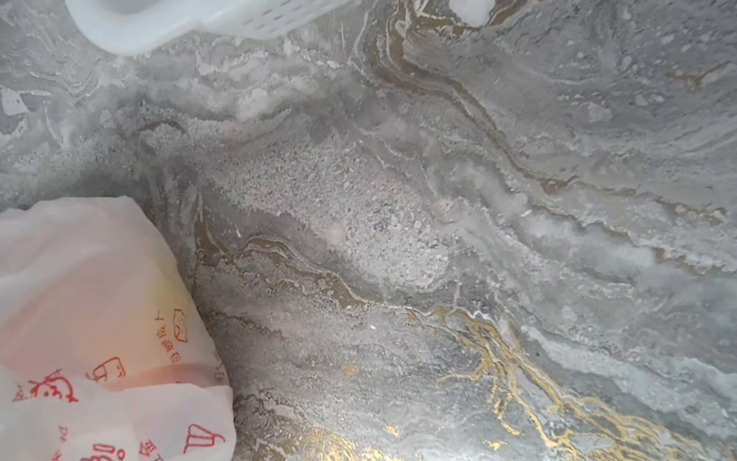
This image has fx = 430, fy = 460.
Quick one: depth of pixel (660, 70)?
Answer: 21.6cm
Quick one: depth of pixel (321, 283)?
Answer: 25.3cm
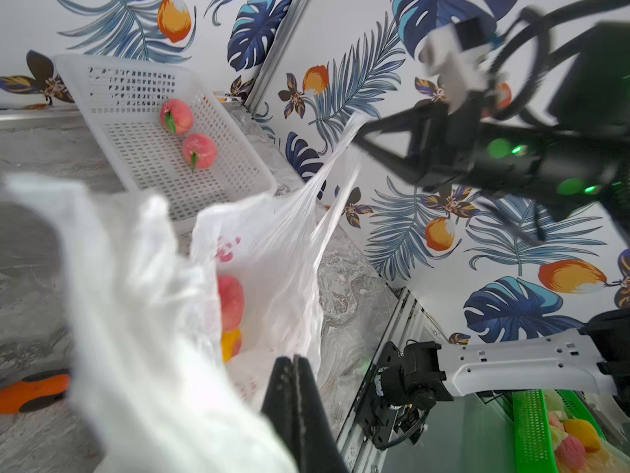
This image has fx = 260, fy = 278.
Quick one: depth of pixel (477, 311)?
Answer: 74.0cm
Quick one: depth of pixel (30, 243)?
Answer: 33.0cm
